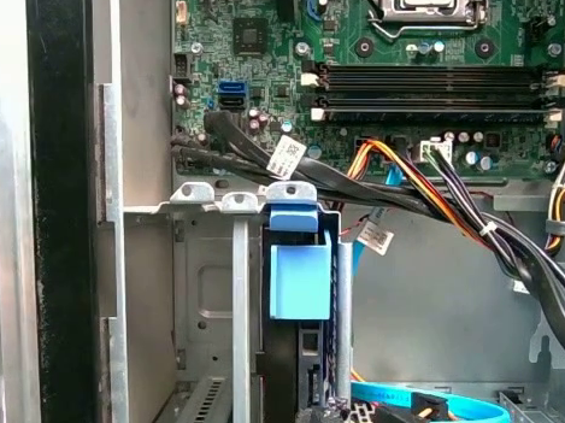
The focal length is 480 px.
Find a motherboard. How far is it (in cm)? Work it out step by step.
Position in the image: (334, 50)
Endpoints: (174, 65), (563, 65)
Apparent span = 563 − 174 = 389 px
Physical span ≈ 24.1 cm
Distance from the camera = focal length × physical span / apparent span = 480 × 24.1 / 389 = 29.7 cm
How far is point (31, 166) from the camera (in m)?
0.15
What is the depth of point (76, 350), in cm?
15.2
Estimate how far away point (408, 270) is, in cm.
32.6
